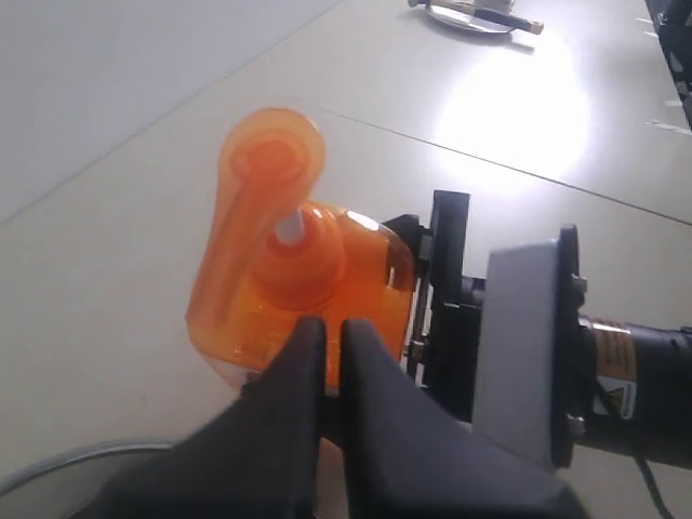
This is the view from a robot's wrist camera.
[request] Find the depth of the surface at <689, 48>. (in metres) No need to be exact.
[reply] around 1.22 m
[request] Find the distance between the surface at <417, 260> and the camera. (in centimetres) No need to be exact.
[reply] around 26 cm
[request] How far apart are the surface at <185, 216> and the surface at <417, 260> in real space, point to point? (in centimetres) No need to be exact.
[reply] around 34 cm
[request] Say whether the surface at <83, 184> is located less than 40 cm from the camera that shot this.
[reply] nope
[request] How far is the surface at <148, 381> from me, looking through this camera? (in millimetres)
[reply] around 392 mm
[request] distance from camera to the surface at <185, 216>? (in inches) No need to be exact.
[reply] around 21 in
